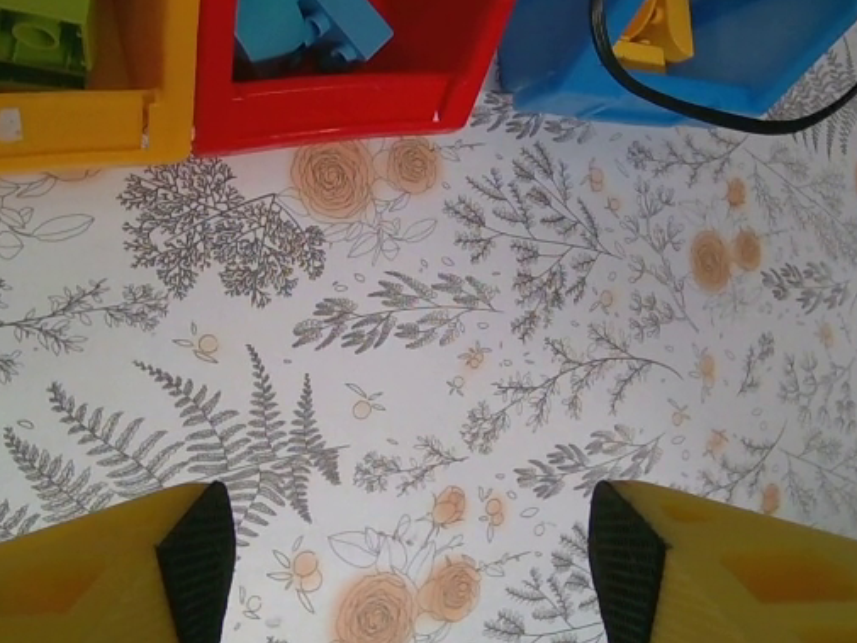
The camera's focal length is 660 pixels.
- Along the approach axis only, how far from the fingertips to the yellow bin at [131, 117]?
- 0.145 metres more.
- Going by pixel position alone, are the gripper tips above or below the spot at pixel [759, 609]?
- The gripper tips appear above the spot at pixel [759, 609] in the photo.
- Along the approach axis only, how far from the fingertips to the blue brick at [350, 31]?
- 0.211 metres more.
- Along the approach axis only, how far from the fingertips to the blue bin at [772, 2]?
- 0.303 metres more.
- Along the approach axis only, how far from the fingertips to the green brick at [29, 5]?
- 0.141 metres more.
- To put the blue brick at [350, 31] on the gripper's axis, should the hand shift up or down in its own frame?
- To aim directly at the blue brick at [350, 31], the end effector must shift, in its own frame, up.
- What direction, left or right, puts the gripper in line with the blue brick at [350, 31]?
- I'm going with left.
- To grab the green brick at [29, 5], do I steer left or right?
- Should be left.
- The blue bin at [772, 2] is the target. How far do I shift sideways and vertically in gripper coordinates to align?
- To center the blue bin at [772, 2] on the tool axis, the gripper moves 0.194 metres right and 0.049 metres up.
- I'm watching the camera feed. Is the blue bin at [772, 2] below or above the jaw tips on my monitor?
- In the image, the blue bin at [772, 2] is above the jaw tips.
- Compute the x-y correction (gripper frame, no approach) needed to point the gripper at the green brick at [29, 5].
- It's 0.113 metres left and 0.058 metres up in the gripper's frame.
